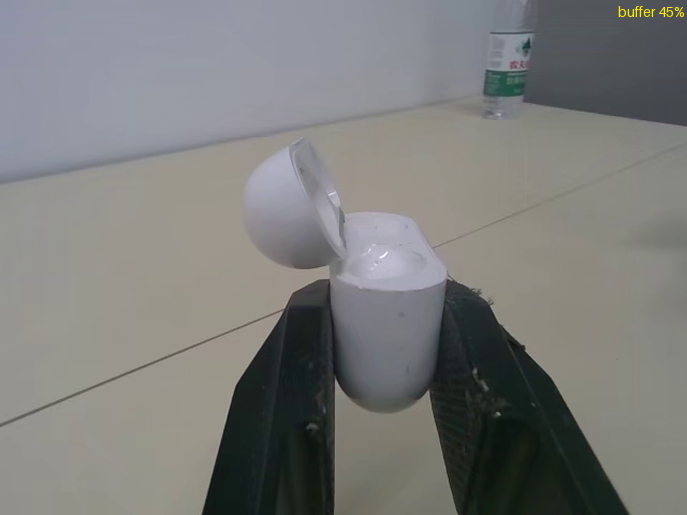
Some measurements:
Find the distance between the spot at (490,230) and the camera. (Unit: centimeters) The camera is 34.0 cm from the spot at (490,230).
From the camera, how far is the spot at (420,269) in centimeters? About 7.4 cm from the camera.
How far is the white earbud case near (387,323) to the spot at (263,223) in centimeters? It's about 2.7 cm.
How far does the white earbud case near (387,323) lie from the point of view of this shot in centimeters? The depth is 7.0 cm.
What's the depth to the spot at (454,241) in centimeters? Looks like 32.7 cm.
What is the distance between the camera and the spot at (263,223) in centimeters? I'd say 7.4 cm.
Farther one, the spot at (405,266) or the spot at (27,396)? My answer is the spot at (27,396).
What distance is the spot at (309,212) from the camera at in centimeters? I'd estimate 7.3 cm.
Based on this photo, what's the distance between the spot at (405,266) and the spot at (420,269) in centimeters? That's roughly 0.3 cm.
